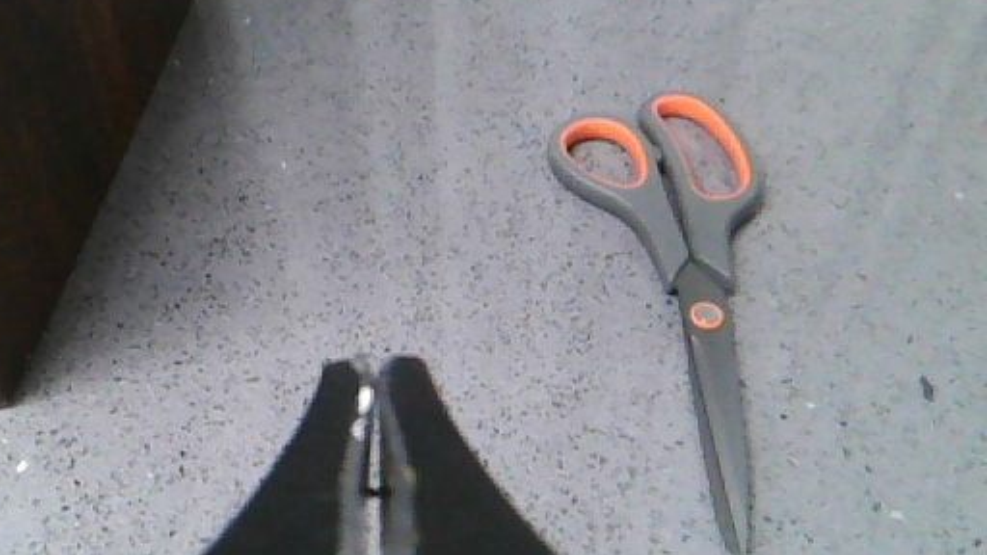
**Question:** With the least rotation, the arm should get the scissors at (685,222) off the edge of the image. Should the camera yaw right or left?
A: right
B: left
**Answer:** B

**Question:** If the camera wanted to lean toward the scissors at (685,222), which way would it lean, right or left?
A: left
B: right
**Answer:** B

